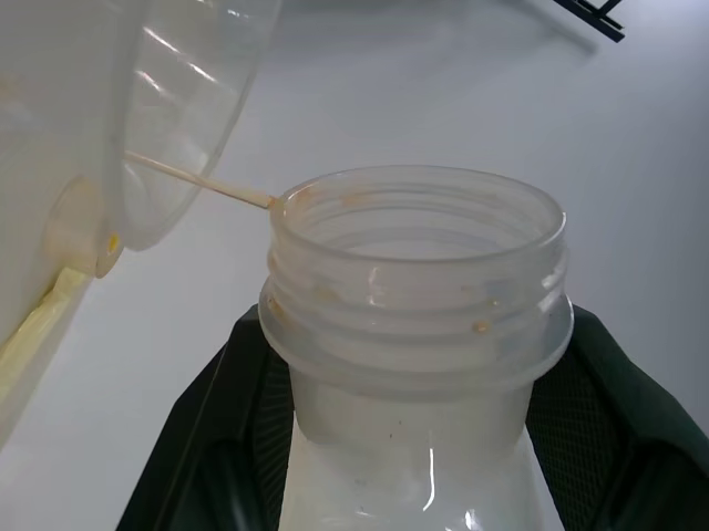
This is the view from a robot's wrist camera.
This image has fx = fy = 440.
**Question:** Tell me the distance between the camera and the point at (513, 403). In centimetres, please. Round it.
**Answer:** 7 centimeters

**Question:** Tell me the distance between the camera and the point at (239, 362). In centimetres, please. Round it.
**Answer:** 7 centimeters

**Question:** Tell me the distance between the camera and the point at (433, 52). In centimetres, please. Round it.
**Answer:** 78 centimeters

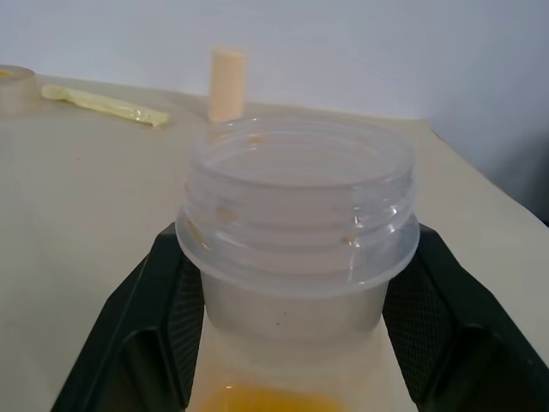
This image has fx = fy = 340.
**Question:** Tell me the distance between the camera and the point at (195, 256). In centimetres, please. Round it.
**Answer:** 7 centimeters

**Question:** Tell me the distance between the camera and the point at (513, 134). In centimetres, please. Round it.
**Answer:** 78 centimeters

**Question:** Tell me the distance between the camera and the point at (407, 251). In centimetres, please. Round it.
**Answer:** 7 centimeters

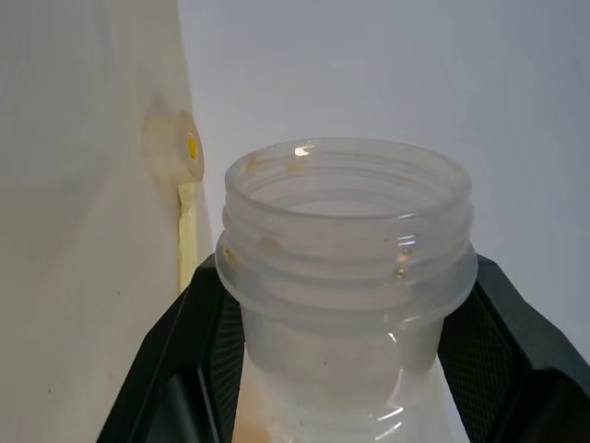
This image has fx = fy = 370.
**Question:** Tell me the distance between the camera and the point at (460, 287). In centimetres, please. Round it.
**Answer:** 7 centimeters

**Question:** Tell me the distance between the camera and the point at (465, 293). In centimetres, please. Round it.
**Answer:** 7 centimeters

**Question:** Tell me the distance between the camera and the point at (489, 284). In centimetres, please. Round it.
**Answer:** 7 centimeters

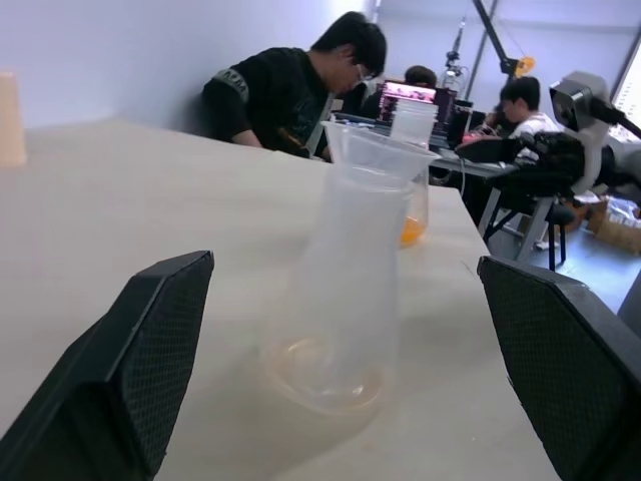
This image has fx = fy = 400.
**Question:** Tell me the distance between the camera and the point at (141, 403). In centimetres, please. Round it.
**Answer:** 6 centimeters

**Question:** Tell me the distance between the camera and the point at (307, 410). In centimetres, please. Round it.
**Answer:** 21 centimeters

**Question:** Tell me the distance between the camera and the point at (333, 449). In centimetres, please. Round it.
**Answer:** 19 centimeters

